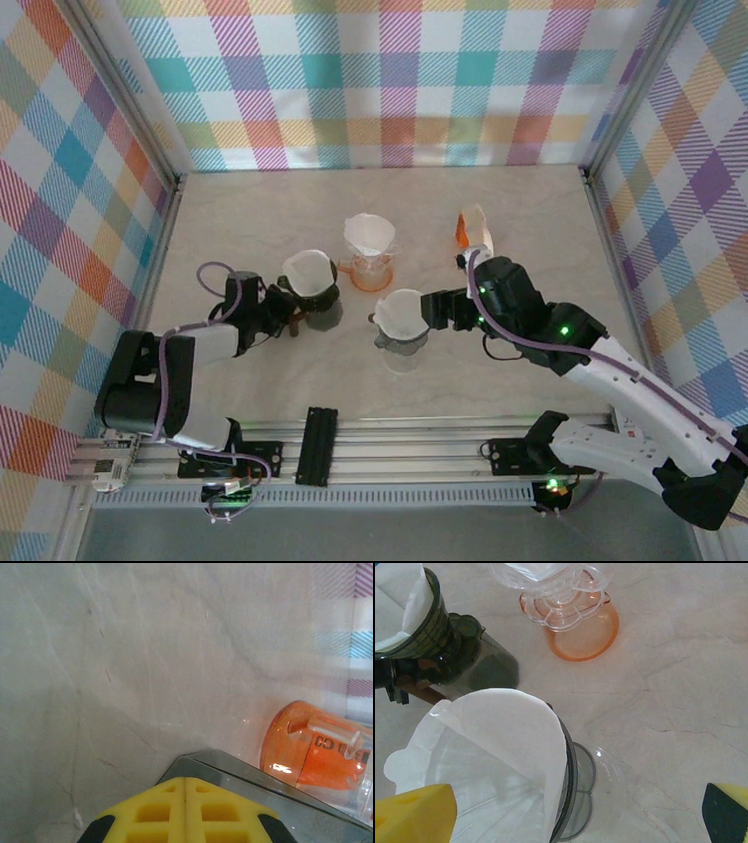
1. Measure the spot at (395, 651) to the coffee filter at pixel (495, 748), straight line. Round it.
approximately 0.17 metres
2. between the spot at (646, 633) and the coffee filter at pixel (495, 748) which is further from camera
the spot at (646, 633)
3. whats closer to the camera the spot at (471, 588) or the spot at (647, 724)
the spot at (647, 724)
